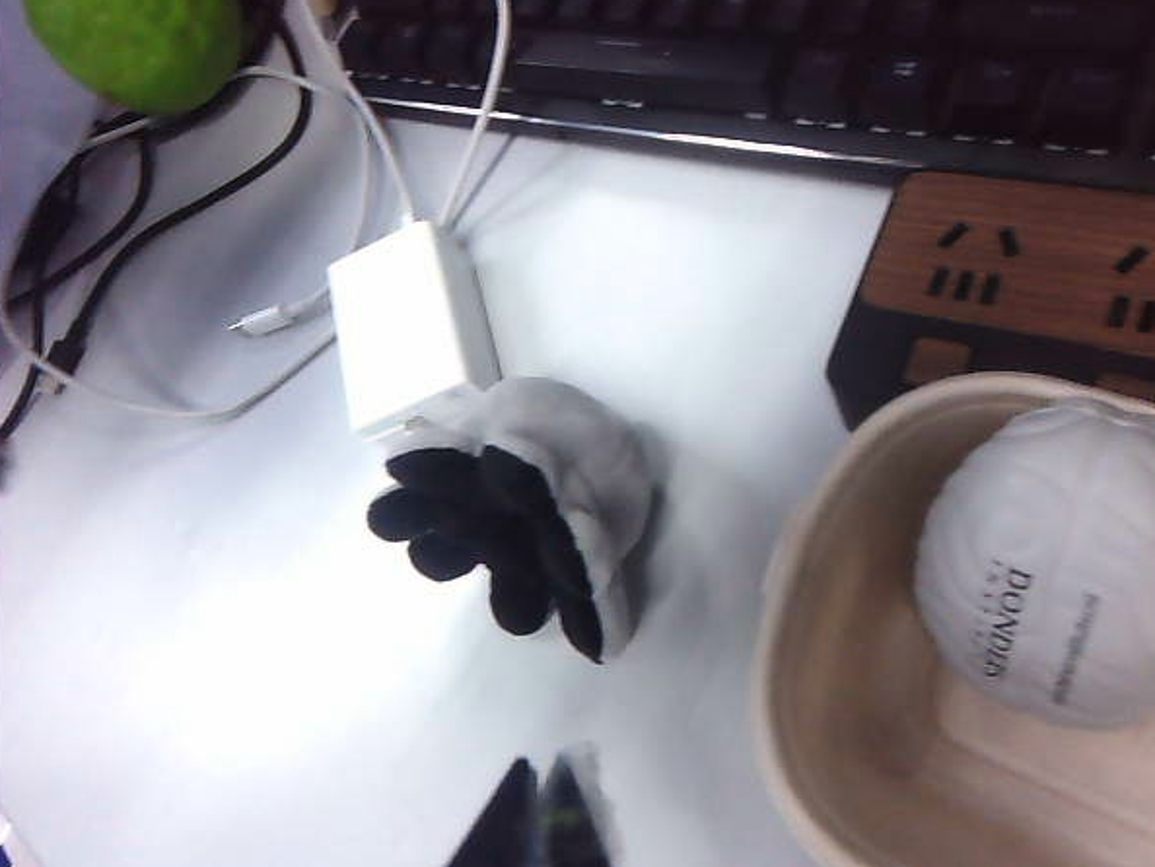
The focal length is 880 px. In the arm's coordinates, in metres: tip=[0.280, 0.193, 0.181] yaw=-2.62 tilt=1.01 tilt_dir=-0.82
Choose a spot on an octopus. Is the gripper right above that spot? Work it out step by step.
Octopus: at (541, 481)
Spot straight below the gripper: (758, 794)
Offset right in the picture: about -0.045 m
Offset up in the picture: about 0.068 m
Picture right, in the arm's axes = (cos(yaw), sin(yaw)) = (cos(-2.62), sin(-2.62)) = (-0.867, -0.498)
Picture up, in the arm's axes = (-sin(yaw), cos(yaw)) = (0.498, -0.867)
Move = offset right * picture right + offset up * picture up = -0.045 * (-0.867, -0.498) + 0.068 * (0.498, -0.867) = (0.073, -0.037) m
New position = tip + move = (0.280, 0.193) + (0.073, -0.037) = (0.353, 0.156) m
Distance to move = sqrt(0.073^2 + (-0.037)^2) = 0.082 m
Lined up (within 0.02 m)? 0.082 >= 0.02, so no
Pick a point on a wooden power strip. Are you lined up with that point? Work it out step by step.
Wooden power strip: at (1078, 280)
Spot straight below the gripper: (758, 794)
Offset right in the picture: about 0.082 m
Offset up in the picture: about 0.118 m
Picture right, in the arm's axes = (cos(yaw), sin(yaw)) = (cos(-2.62), sin(-2.62)) = (-0.867, -0.498)
Picture up, in the arm's axes = (-sin(yaw), cos(yaw)) = (0.498, -0.867)
Move = offset right * picture right + offset up * picture up = 0.082 * (-0.867, -0.498) + 0.118 * (0.498, -0.867) = (-0.012, -0.143) m
New position = tip + move = (0.280, 0.193) + (-0.012, -0.143) = (0.268, 0.050) m
Distance to move = sqrt((-0.012)^2 + (-0.143)^2) = 0.144 m
Lined up (within 0.02 m)? 0.144 >= 0.02, so no
